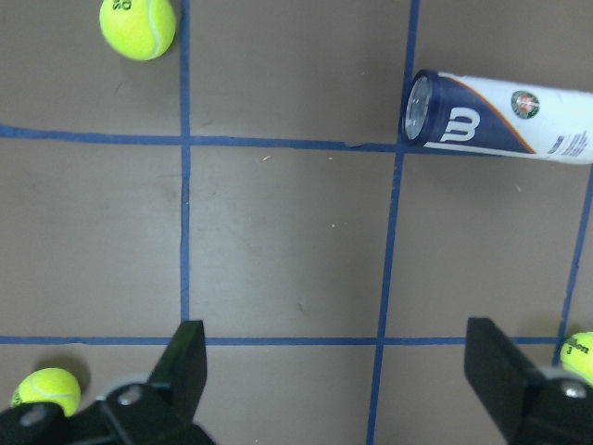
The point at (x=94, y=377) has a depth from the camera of 522 mm.
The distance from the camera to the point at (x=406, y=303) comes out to 536 mm.
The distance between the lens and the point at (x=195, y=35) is 449 mm.
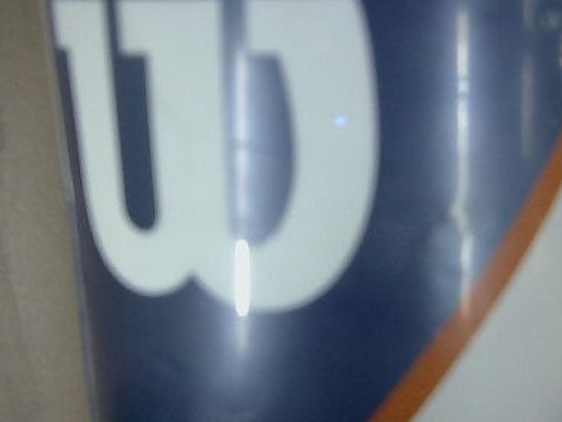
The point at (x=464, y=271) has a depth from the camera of 98 mm.
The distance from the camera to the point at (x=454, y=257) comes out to 97 mm.
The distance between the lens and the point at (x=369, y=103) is 88 mm.
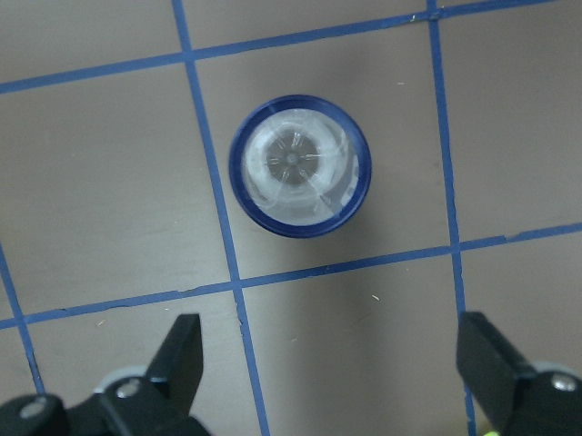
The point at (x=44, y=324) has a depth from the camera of 463 mm.
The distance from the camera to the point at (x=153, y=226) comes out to 447 mm.
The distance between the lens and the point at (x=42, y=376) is 474 mm.
